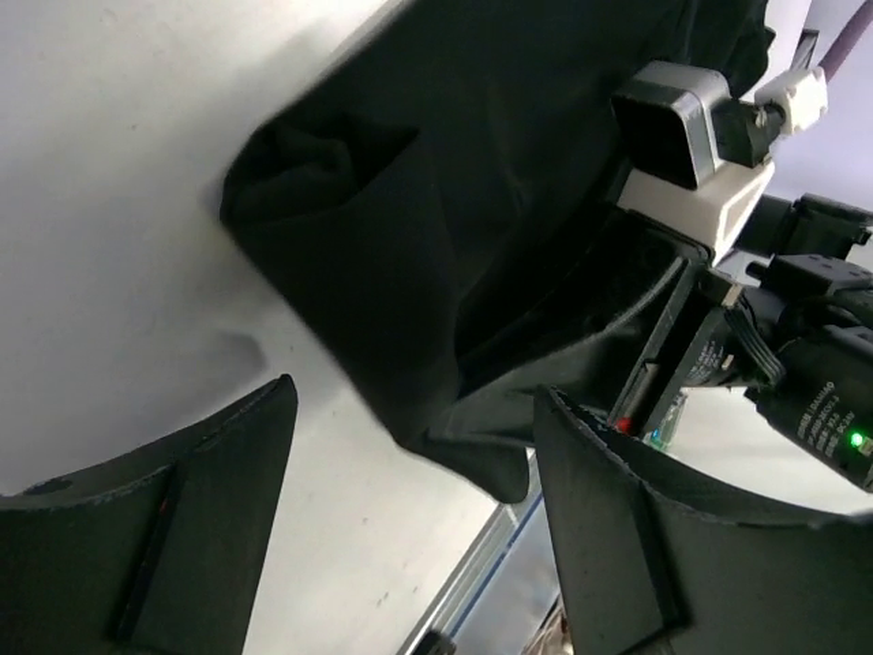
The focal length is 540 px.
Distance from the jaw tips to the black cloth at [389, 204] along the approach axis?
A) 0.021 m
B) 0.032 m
B)
